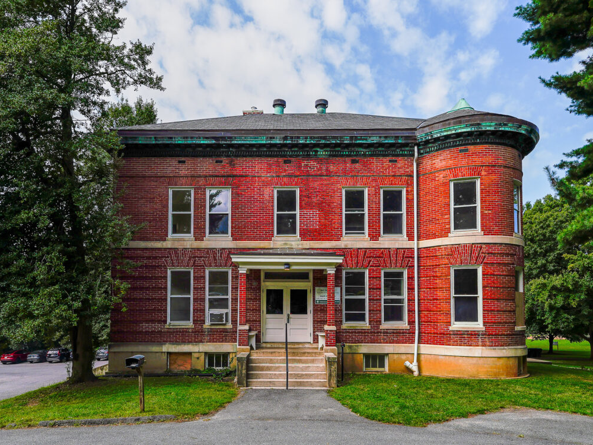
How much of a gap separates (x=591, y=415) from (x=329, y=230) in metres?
8.88

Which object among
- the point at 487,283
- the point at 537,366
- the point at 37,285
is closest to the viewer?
the point at 37,285

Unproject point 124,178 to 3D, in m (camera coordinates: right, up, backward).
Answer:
(-5.96, 1.53, -16.38)

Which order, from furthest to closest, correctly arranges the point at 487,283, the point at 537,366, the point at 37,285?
the point at 537,366, the point at 487,283, the point at 37,285

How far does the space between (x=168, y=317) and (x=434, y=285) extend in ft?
29.3

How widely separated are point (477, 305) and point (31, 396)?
13419 mm

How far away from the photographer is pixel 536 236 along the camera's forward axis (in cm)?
2902

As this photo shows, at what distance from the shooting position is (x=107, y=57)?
1374 centimetres

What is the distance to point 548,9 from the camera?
39.4ft

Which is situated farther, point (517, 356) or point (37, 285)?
point (517, 356)

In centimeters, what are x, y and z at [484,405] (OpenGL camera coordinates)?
(432, -421, -1085)

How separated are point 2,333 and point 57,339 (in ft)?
7.60

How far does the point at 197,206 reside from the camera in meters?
16.4

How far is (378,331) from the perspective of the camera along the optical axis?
15755mm

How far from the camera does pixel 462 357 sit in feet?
47.7

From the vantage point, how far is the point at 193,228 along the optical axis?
16.3 metres

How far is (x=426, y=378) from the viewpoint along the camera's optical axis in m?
14.3

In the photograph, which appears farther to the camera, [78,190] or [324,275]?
[324,275]

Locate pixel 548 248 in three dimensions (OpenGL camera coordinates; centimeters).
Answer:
(1536, -161, -2877)

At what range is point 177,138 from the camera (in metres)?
16.1

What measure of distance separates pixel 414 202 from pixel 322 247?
3.48 meters

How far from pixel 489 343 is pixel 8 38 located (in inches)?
622
